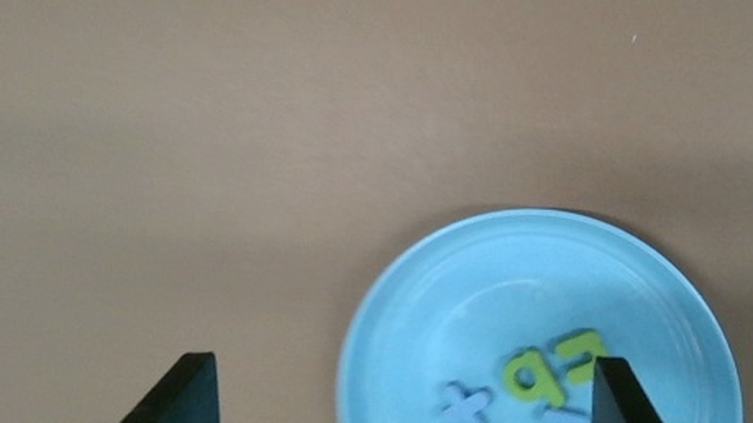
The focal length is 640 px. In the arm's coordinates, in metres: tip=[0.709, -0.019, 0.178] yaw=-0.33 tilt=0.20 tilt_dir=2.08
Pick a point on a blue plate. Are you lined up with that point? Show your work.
Blue plate: pixel (686, 307)
Spot straight below the gripper: (475, 283)
Offset right in the picture ≈ 0.104 m
Offset up in the picture ≈ -0.011 m
Picture right, in the arm's axes = (cos(yaw), sin(yaw)) = (cos(-0.33), sin(-0.33)) = (0.946, -0.324)
Picture up, in the arm's axes = (-sin(yaw), cos(yaw)) = (0.324, 0.946)
Move = offset right * picture right + offset up * picture up = 0.104 * (0.946, -0.324) + (-0.011) * (0.324, 0.946) = (0.095, -0.044) m
Target = tip + move = (0.709, -0.019) + (0.095, -0.044) = (0.804, -0.063) m
Length of the move = sqrt(0.095^2 + (-0.044)^2) = 0.105 m
Lined up (within 0.02 m)? 0.105 >= 0.02, so no
